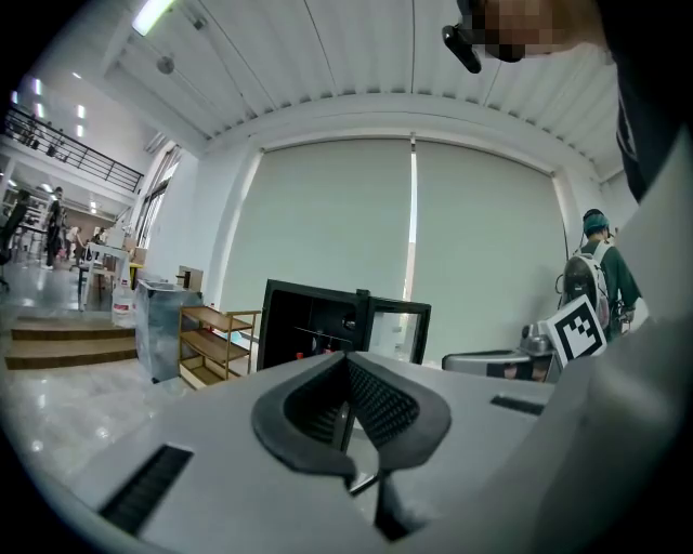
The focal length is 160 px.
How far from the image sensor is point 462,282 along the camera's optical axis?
3.490 feet

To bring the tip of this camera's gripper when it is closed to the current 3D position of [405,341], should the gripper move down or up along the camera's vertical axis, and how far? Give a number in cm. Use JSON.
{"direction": "down", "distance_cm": 20.7}

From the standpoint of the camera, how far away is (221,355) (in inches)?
37.32

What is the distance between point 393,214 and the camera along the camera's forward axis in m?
1.239

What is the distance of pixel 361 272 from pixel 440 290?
608mm

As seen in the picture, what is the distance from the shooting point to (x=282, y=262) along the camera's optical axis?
1.394 metres

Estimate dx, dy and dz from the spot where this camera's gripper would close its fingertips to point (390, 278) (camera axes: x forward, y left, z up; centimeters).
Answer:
(107.7, -33.0, 2.5)

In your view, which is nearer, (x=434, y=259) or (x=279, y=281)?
(x=279, y=281)

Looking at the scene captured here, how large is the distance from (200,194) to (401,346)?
2.648m

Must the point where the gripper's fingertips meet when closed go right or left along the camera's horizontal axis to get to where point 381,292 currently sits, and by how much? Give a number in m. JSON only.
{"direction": "right", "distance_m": 0.264}

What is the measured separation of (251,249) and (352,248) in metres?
1.013

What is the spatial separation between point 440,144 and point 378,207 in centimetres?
100.1

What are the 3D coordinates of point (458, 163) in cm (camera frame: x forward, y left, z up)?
(116.8, -106.3, 104.1)

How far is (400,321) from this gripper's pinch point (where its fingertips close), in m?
0.488

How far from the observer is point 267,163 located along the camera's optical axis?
162.7 centimetres

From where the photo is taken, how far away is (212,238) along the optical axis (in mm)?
1382

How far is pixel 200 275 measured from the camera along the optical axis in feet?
4.413

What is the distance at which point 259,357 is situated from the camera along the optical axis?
0.549 meters

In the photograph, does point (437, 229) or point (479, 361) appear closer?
point (479, 361)

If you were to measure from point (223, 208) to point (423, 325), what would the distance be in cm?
199.3

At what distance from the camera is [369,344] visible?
1.380 ft

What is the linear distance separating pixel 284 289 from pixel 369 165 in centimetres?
140.5

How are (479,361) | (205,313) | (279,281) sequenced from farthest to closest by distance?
(205,313), (279,281), (479,361)

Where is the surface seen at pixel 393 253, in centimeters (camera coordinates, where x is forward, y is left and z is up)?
(120.3, -36.9, 16.1)

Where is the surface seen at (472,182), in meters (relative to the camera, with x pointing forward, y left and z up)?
(1.122, -1.143, 0.831)

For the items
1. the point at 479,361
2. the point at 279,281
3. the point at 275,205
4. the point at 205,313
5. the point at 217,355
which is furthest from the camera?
the point at 275,205

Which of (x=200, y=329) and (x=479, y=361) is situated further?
(x=200, y=329)
